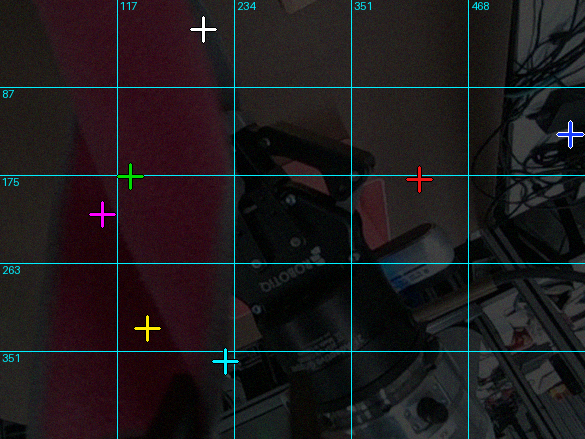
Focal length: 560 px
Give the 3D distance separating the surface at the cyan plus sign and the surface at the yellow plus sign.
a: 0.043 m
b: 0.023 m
a
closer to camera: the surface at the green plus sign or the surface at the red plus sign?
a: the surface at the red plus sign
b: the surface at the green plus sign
b
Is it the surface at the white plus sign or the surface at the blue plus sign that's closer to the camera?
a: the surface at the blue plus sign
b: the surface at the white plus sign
b
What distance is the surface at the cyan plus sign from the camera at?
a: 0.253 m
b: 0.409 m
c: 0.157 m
c
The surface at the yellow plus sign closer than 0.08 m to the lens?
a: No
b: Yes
a
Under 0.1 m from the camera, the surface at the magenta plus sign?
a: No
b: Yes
a
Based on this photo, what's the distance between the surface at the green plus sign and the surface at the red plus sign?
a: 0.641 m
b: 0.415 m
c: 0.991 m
c
